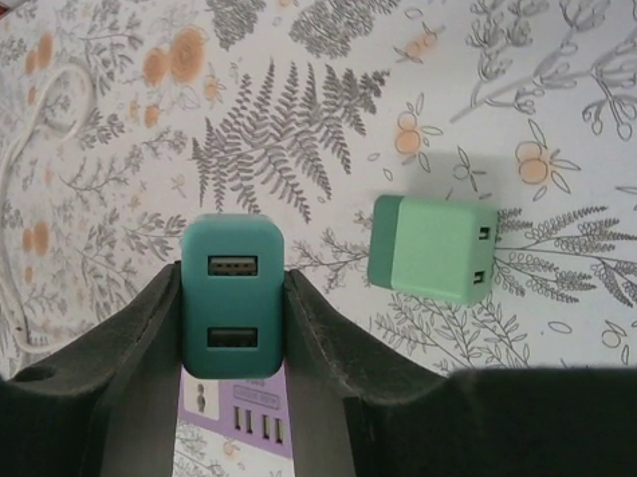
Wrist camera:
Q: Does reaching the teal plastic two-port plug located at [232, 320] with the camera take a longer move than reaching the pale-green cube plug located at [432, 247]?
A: no
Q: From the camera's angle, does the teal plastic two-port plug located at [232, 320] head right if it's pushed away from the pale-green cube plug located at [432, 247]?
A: no
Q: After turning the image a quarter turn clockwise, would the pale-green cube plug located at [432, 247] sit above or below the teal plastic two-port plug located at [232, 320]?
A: below
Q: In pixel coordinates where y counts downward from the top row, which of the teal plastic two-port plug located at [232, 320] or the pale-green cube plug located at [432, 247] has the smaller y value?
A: the pale-green cube plug
